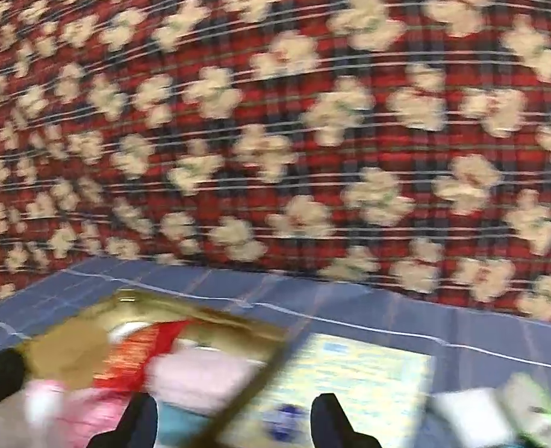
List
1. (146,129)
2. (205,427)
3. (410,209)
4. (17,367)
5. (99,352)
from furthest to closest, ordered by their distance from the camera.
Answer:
(146,129)
(410,209)
(99,352)
(205,427)
(17,367)

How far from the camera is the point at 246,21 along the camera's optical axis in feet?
1.35

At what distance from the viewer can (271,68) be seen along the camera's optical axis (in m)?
0.42

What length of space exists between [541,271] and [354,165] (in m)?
0.28

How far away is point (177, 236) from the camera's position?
0.56 meters

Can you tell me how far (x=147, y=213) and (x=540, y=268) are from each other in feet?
1.87

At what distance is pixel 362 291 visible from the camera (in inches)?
17.91

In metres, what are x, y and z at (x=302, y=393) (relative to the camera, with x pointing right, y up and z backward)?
(0.018, -0.098, -0.201)

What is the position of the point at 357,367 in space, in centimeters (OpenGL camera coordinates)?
(5.6, -9.1, -22.5)

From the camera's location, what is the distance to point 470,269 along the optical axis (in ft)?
1.38

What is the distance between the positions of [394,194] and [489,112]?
0.16 meters

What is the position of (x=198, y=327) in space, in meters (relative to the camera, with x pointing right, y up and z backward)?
(-0.071, -0.096, -0.329)

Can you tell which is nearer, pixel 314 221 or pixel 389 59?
pixel 389 59

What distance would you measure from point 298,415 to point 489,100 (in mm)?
380

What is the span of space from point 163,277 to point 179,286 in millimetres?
43

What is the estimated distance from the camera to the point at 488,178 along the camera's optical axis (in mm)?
379

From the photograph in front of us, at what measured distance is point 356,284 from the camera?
0.48m

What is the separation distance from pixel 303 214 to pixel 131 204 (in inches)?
11.19

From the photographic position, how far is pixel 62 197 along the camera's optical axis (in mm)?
659

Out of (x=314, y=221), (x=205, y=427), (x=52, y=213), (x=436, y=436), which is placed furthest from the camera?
(x=52, y=213)

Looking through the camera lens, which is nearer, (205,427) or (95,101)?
(205,427)

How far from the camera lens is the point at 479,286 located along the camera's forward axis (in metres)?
0.42

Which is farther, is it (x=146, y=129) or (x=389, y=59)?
(x=146, y=129)
